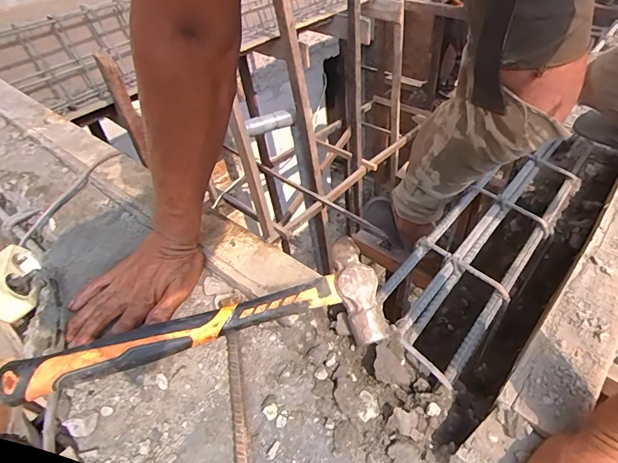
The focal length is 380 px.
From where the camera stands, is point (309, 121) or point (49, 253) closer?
point (49, 253)

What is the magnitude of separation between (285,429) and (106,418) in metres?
0.171

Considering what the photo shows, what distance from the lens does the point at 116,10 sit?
72.93 inches

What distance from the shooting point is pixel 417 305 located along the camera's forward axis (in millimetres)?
463

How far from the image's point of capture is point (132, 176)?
0.641 m

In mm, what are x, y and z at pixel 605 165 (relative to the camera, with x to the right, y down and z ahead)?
(521, -115, 629)

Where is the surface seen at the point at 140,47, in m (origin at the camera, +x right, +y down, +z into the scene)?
(-0.133, -0.147, 0.315)

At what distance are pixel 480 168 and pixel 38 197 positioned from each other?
0.706m

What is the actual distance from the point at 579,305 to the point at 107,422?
0.488 metres

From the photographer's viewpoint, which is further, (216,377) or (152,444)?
(216,377)

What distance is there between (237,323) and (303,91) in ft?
7.440

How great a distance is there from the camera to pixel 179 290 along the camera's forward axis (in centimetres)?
45.6

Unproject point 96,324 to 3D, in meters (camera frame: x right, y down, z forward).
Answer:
(-0.232, 0.103, 0.438)

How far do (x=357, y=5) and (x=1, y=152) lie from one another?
2.301m

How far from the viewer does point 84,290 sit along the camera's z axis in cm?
48.0

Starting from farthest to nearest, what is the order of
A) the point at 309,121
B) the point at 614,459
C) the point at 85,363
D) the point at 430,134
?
the point at 309,121 → the point at 430,134 → the point at 85,363 → the point at 614,459

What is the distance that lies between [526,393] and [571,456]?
0.068m

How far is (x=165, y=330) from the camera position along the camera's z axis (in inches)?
15.36

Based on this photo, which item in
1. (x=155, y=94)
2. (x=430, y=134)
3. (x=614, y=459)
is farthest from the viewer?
(x=430, y=134)

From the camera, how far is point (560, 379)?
0.332 m

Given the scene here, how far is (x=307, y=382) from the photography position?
0.376 meters

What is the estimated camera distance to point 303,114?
2531 mm

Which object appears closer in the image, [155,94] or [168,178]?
[155,94]
